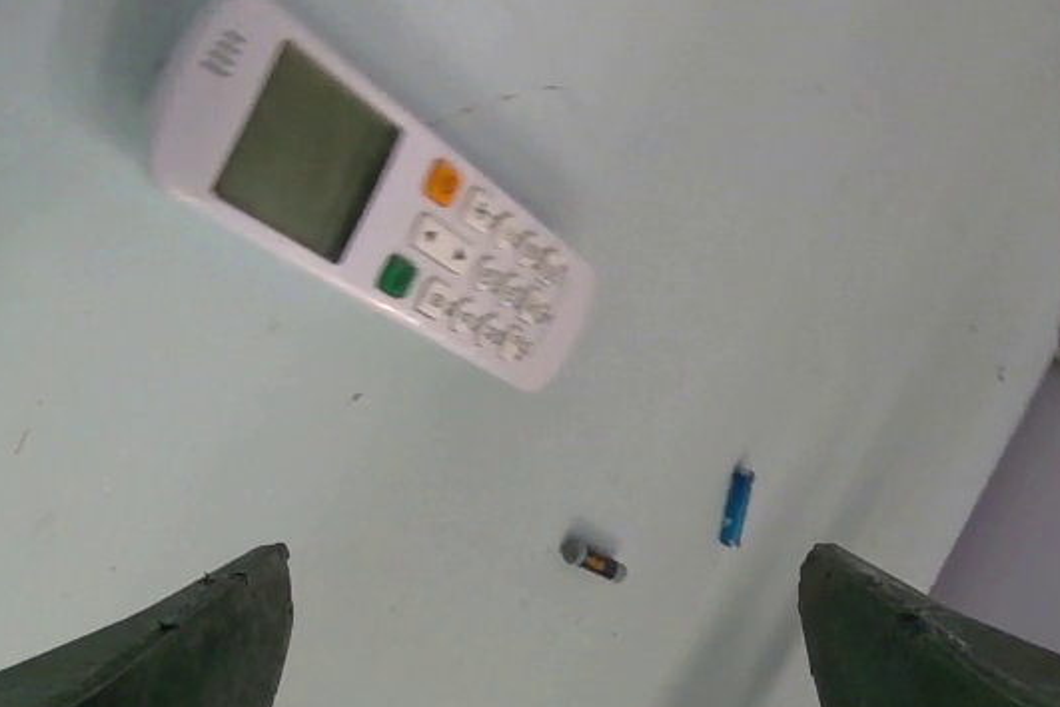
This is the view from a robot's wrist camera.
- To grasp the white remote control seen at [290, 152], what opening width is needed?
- About 4.6 cm.
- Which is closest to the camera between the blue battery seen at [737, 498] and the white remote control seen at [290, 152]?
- The white remote control is closer.
